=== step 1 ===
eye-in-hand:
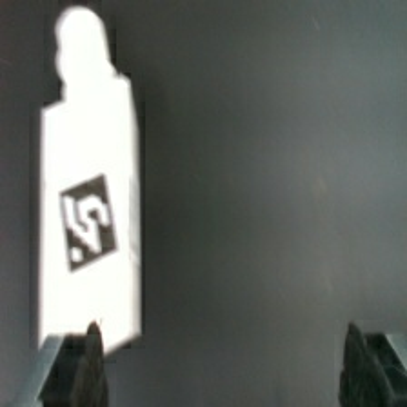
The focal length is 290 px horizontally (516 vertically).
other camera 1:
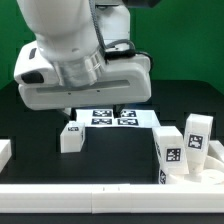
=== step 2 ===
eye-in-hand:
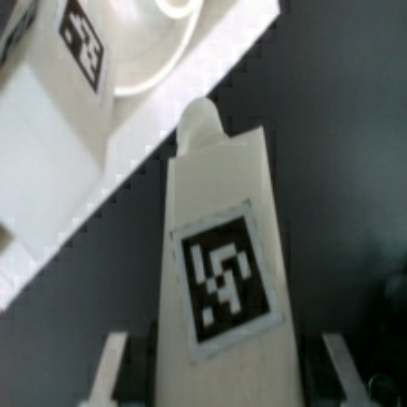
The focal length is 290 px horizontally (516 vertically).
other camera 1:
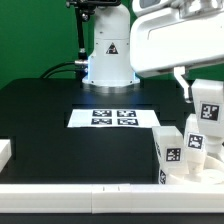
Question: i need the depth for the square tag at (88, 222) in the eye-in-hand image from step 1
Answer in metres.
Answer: 0.118

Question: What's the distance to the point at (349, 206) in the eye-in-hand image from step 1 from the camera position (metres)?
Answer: 0.173

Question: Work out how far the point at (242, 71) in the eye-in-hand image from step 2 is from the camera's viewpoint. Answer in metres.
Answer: 0.222

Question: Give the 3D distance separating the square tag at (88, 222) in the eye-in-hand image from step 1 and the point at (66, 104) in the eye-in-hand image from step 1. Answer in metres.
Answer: 0.031

